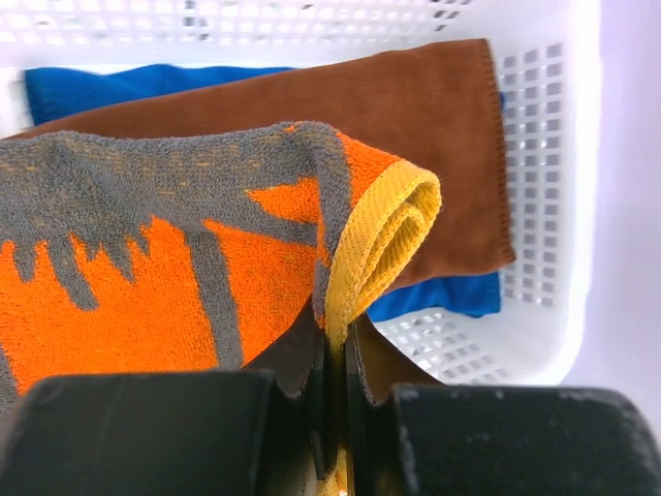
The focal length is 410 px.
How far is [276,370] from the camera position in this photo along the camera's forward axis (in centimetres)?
7.9

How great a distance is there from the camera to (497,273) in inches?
11.36

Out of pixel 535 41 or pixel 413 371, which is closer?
pixel 413 371

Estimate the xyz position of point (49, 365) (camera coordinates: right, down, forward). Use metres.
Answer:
(-0.112, 0.043, 0.155)

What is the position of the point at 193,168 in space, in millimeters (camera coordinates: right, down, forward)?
(-51, -30, 142)

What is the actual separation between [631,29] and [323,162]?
0.213m

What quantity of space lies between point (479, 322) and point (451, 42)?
19.4 cm

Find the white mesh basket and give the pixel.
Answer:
(537, 207)

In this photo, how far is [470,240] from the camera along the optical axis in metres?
0.267

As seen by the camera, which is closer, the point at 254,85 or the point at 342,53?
the point at 254,85

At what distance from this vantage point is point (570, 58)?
22.6 centimetres

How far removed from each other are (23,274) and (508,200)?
0.255 metres

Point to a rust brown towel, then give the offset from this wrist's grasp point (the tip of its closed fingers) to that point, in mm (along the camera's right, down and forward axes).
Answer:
[414, 114], offset (47, -102, 95)

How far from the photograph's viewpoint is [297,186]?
0.443 feet

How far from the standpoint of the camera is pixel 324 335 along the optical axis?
102 mm

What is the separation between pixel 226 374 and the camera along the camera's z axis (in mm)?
34

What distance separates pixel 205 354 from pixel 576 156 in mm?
228

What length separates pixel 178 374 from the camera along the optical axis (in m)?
0.034

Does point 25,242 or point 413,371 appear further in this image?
point 25,242
